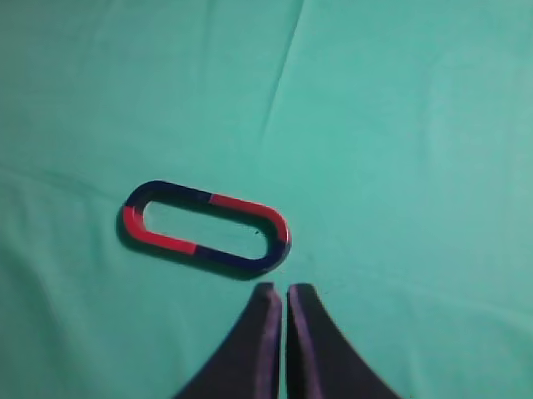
Relative to my fingertips, how far to the side is the table cloth seen at (296,40)? Reply in plain English.
Answer: Compared with the fingertips, the table cloth seen at (296,40) sits off to the side by 2.6 cm to the right.
Euclidean distance, fingertips → the magnet seen at (229,259)? Reply in plain English.
Answer: Right now, the magnet seen at (229,259) is 33.2 cm from the gripper tips.
What advance is still needed to bring the fingertips level with the table cloth seen at (296,40)? Reply in plain English.
Answer: To be level with the table cloth seen at (296,40), the gripper must still advance 42.9 cm.
